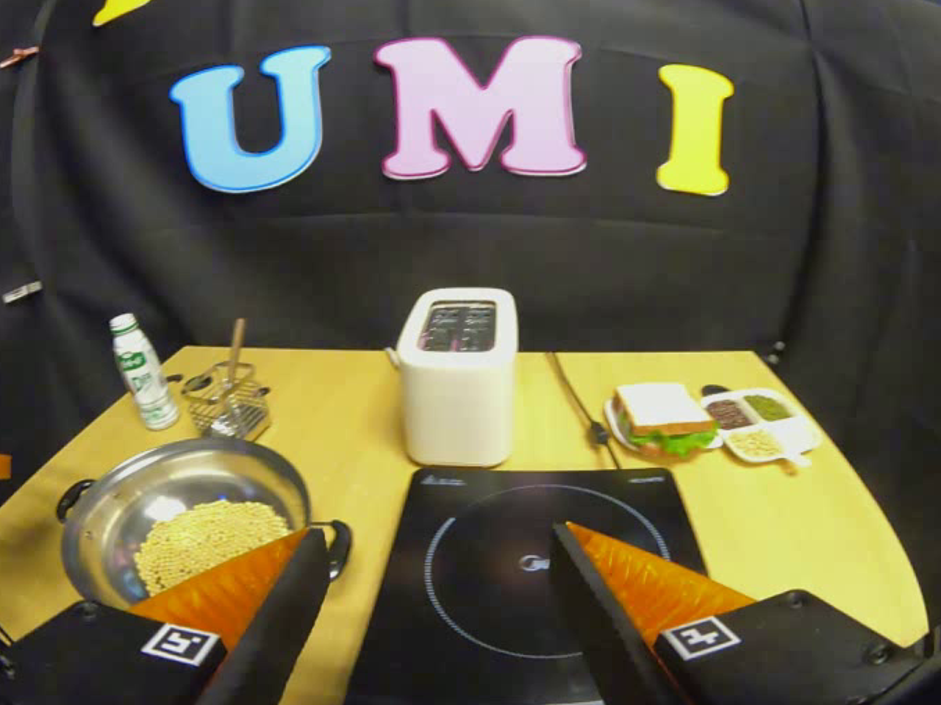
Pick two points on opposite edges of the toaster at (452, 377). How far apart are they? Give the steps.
Real size ≈ 12.2 cm
Opposite edges: (400, 377), (516, 377)
Apparent size = 516 - 400 = 116 px
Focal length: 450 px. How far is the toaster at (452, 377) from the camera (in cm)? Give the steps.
Distance = focal length × real size / apparent size = 450 × 12.2 / 116 = 47.3 cm
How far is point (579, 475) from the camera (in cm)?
41.9
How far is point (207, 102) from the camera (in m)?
0.682
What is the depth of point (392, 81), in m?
0.687
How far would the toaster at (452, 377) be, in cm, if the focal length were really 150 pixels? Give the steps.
Distance = focal length × real size / apparent size = 150 × 12.2 / 116 = 15.8 cm
